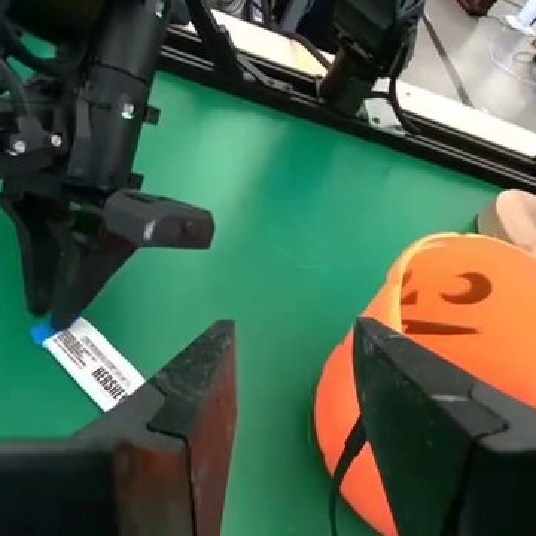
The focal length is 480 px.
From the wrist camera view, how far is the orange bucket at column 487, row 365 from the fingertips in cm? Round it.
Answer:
About 29 cm straight-line.
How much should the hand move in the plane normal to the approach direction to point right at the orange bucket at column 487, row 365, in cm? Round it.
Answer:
It's 16 cm right and 13 cm down.
